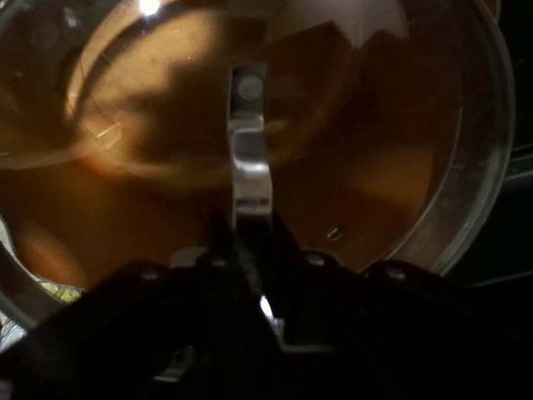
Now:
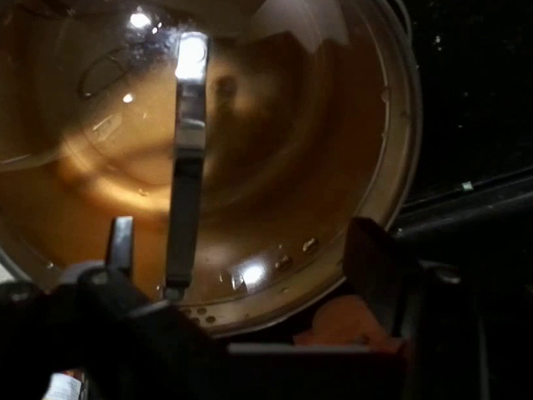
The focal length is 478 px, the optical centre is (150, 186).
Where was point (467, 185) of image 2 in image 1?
hidden
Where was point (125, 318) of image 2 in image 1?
on the gripper
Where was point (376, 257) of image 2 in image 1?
on the gripper
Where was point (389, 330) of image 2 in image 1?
on the gripper
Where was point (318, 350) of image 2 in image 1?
on the gripper
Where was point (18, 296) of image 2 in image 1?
on the gripper
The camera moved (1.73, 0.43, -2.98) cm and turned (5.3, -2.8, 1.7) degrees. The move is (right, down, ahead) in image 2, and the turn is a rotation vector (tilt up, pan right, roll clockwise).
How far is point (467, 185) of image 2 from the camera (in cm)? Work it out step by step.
Match in image 1: hidden, so can't triangulate
Depth by eye ≈ 40.0 cm
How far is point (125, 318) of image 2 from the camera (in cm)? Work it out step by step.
Match in image 1: it moves with the camera, so can't triangulate
Depth by eye ≈ 9.7 cm
